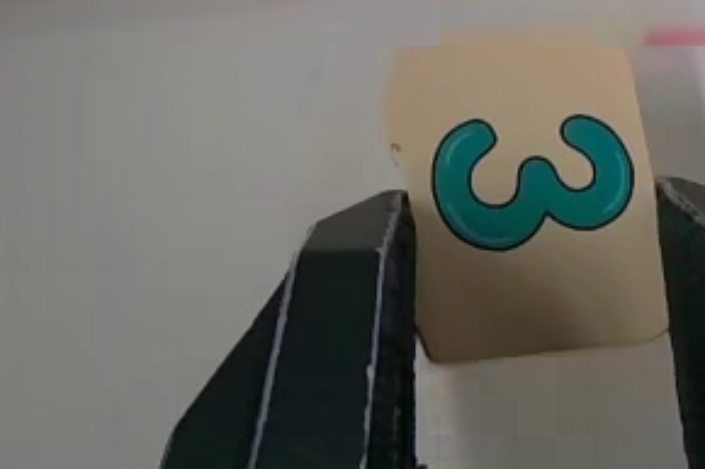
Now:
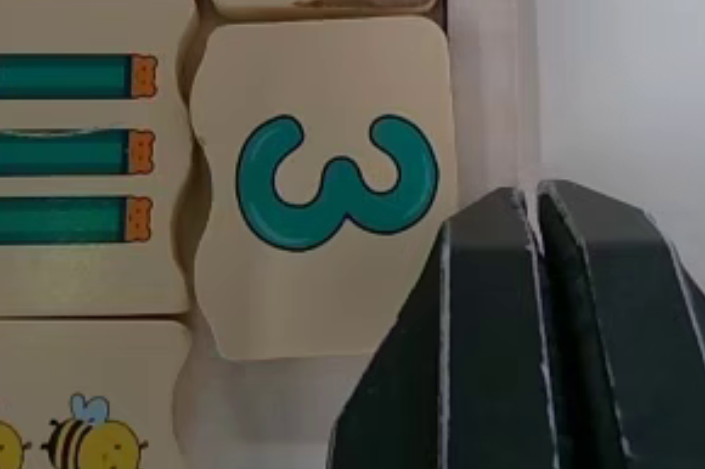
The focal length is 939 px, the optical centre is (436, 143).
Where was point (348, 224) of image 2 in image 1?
moved
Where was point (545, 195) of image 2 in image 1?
on the gripper
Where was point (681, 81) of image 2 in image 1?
out of view
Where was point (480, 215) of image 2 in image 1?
on the gripper
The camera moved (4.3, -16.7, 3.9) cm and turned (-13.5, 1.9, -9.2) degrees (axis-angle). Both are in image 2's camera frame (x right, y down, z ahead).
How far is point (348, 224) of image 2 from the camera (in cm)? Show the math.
In image 1: it moved, so can't triangulate
Depth ≈ 10.3 cm
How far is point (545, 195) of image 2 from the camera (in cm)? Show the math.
In image 1: it moves with the camera, so can't triangulate
Depth ≈ 10.2 cm
